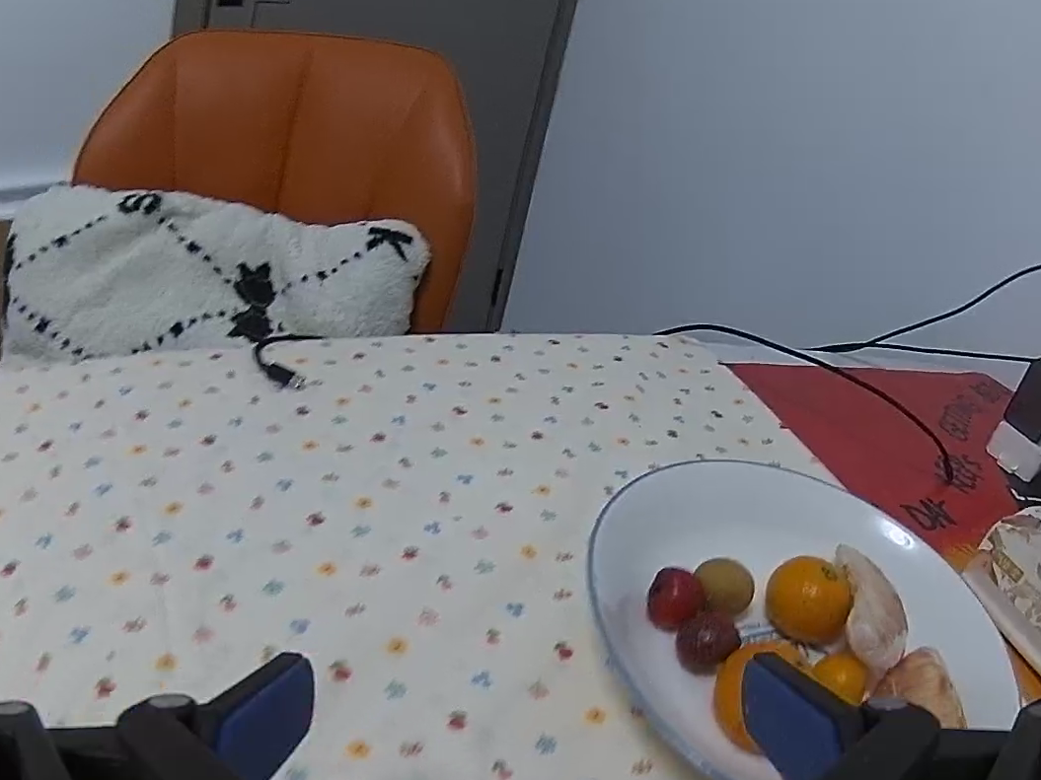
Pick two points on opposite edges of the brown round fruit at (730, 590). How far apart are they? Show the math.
True size: about 2.7 cm
Opposite edges: (715, 558), (741, 613)
Size in the image = sqrt((741 - 715)^2 + (613 - 558)^2) = 61 px
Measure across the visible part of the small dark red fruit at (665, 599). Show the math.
True size: about 2.5 cm
Opposite edges: (647, 613), (696, 578)
Size in the image = sqrt((696 - 647)^2 + (613 - 578)^2) = 60 px
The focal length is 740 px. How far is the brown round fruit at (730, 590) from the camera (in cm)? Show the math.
Depth = focal length * true size / size in the image = 740 * 2.7 / 61 = 32.8 cm
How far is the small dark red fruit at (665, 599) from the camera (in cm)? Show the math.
Depth = focal length * true size / size in the image = 740 * 2.5 / 60 = 30.8 cm
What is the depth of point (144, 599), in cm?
26.1
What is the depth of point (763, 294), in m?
1.130
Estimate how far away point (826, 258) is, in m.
1.001
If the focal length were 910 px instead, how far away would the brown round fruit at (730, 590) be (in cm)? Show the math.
Depth = focal length * true size / size in the image = 910 * 2.7 / 61 = 40.3 cm
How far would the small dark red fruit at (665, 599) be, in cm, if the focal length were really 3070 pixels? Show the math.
Depth = focal length * true size / size in the image = 3070 * 2.5 / 60 = 127.9 cm
